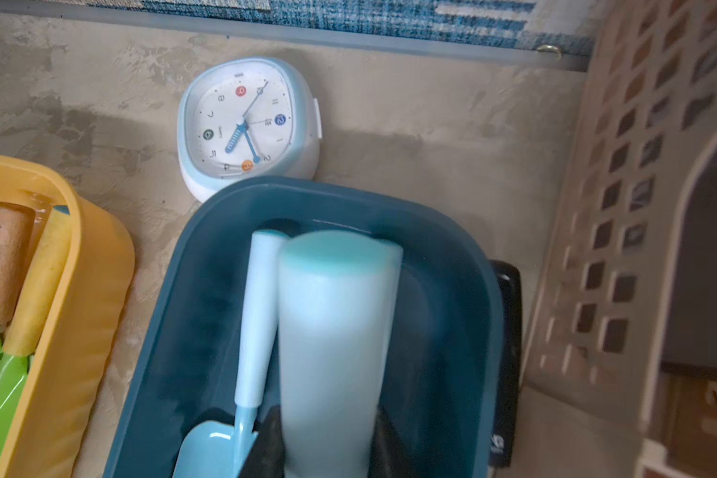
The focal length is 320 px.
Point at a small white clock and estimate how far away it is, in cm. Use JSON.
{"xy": [248, 116], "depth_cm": 22.4}
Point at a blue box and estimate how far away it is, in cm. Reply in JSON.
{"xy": [438, 398], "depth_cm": 18.8}
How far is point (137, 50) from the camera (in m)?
0.283
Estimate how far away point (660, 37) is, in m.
0.166
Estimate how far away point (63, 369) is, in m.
0.184
